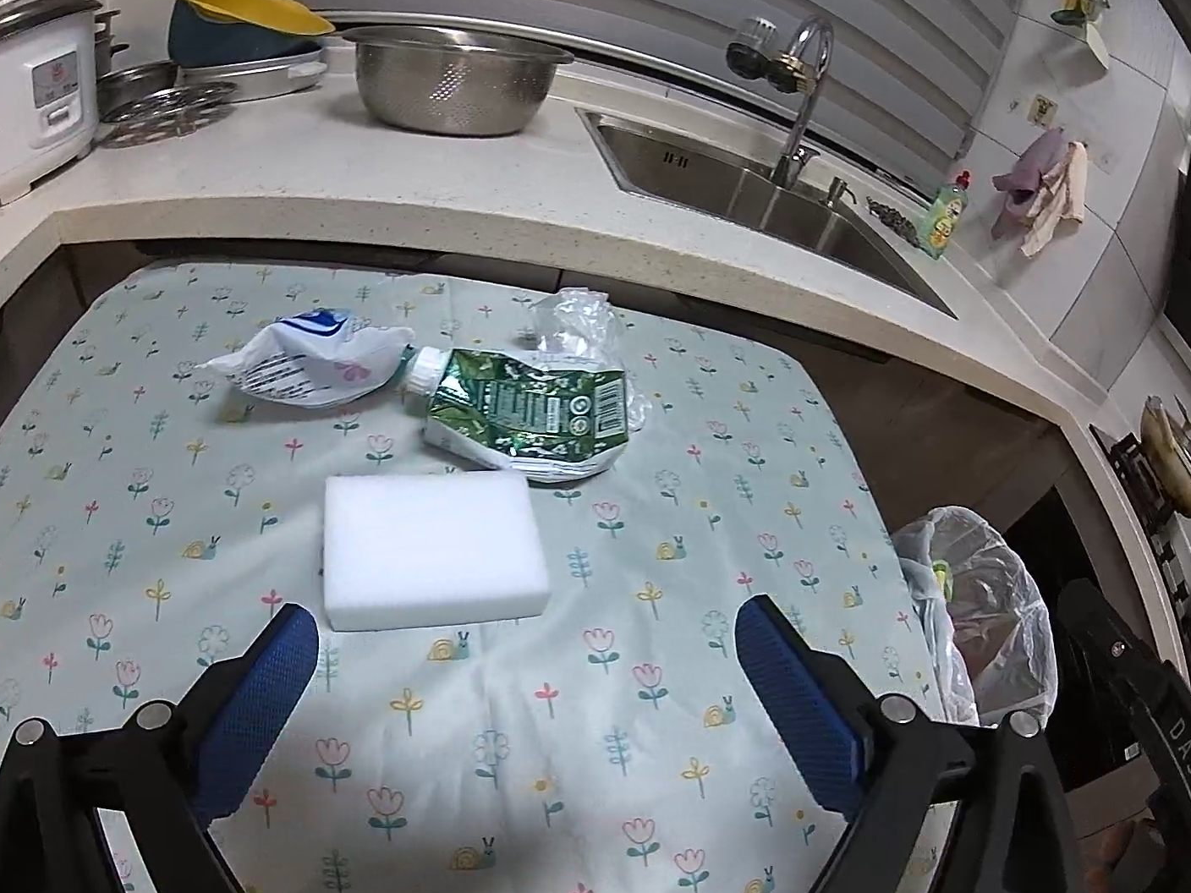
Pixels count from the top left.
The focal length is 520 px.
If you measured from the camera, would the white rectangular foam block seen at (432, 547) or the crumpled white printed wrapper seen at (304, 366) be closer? the white rectangular foam block
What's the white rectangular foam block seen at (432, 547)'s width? 10.0 cm
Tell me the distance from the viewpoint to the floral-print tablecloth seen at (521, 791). 18.8 cm
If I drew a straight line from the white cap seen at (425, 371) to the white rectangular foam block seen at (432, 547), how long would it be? 10.5 cm
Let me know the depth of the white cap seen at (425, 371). 28.3 cm
